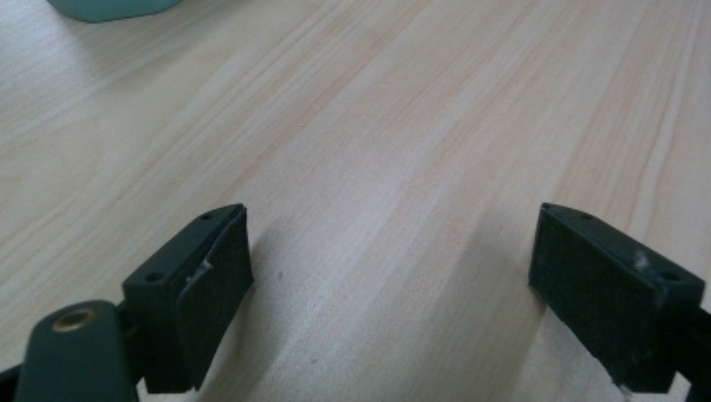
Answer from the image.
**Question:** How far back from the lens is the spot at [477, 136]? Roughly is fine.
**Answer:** about 5 inches

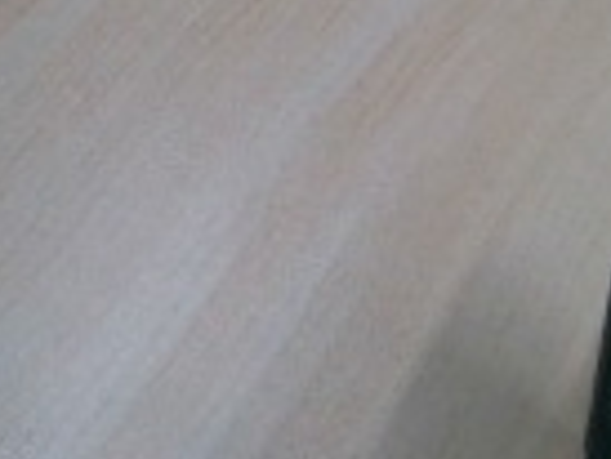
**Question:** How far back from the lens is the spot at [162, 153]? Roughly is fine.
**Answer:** about 5 inches

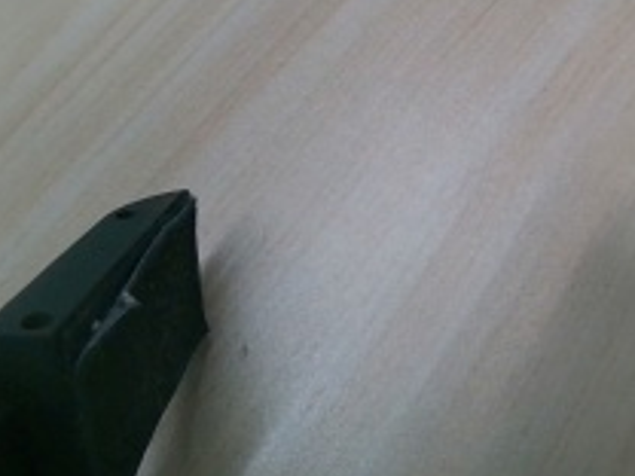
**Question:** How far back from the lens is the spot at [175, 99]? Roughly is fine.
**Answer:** about 5 inches

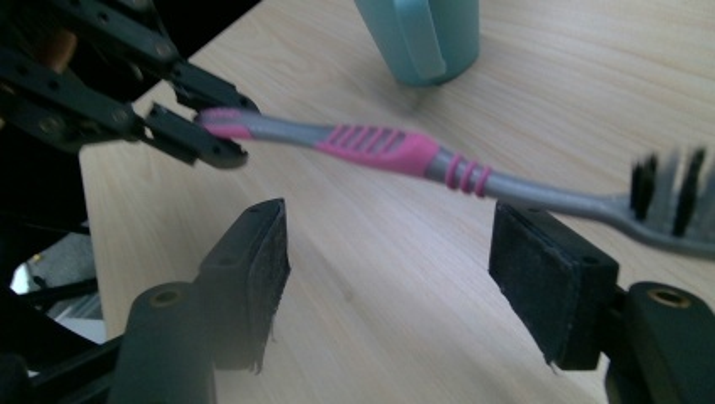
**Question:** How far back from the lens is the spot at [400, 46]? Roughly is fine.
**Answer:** about 10 inches

